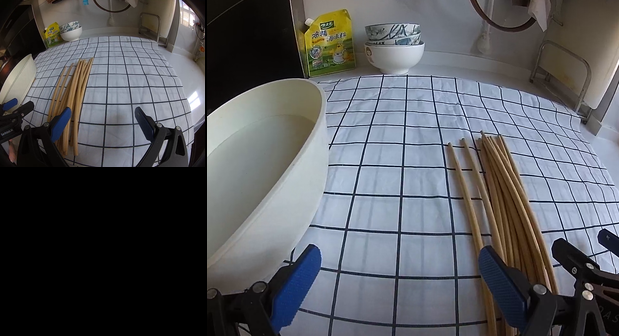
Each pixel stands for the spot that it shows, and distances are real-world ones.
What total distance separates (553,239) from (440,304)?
0.460 ft

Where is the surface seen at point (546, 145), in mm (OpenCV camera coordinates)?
(222, -43, 272)

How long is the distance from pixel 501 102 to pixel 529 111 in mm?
68

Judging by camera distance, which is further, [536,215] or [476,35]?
[476,35]

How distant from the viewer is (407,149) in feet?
0.770

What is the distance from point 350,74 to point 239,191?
374 millimetres

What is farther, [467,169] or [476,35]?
[476,35]

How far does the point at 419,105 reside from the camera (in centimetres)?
31.0

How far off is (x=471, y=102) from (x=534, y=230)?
0.252m

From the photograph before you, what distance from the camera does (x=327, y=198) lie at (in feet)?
0.596

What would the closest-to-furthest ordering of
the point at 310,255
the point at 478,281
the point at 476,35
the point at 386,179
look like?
the point at 310,255, the point at 478,281, the point at 386,179, the point at 476,35

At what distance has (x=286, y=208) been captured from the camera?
4.09 inches

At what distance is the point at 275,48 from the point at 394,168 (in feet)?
1.428

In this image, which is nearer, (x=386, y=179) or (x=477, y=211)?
(x=477, y=211)

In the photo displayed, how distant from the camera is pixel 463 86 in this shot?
0.354 metres

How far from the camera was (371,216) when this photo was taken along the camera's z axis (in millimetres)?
171

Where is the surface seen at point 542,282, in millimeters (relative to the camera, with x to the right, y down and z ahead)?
(112, 90, 118)

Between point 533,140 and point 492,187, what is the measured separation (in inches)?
6.02

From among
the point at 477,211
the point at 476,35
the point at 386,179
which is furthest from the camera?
the point at 476,35

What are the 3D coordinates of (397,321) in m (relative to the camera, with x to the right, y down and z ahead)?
(-0.010, 0.108, 0.109)

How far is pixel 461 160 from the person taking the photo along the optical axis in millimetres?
227

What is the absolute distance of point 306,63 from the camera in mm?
400

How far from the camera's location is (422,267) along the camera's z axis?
141mm
